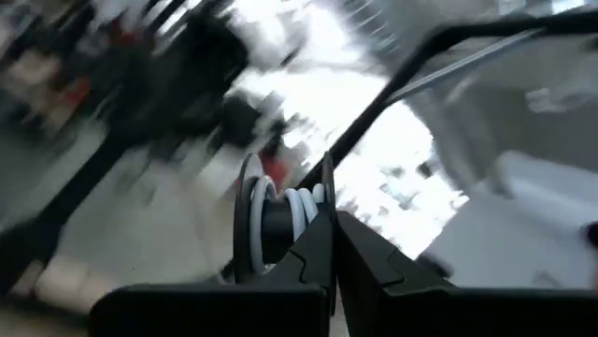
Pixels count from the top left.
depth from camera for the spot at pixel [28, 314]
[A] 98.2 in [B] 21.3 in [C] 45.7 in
B
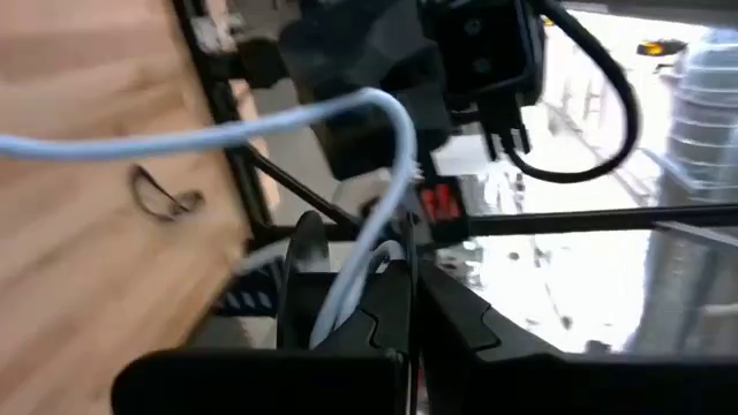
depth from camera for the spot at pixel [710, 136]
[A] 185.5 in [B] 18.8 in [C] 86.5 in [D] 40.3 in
C
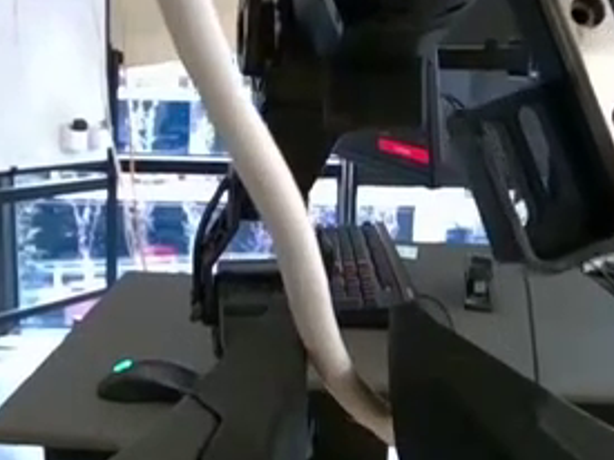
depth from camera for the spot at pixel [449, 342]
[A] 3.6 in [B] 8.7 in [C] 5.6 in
A
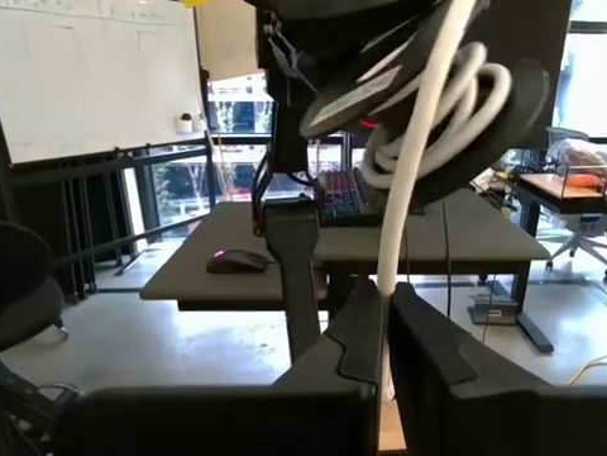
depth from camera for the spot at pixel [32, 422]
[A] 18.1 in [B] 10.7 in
A
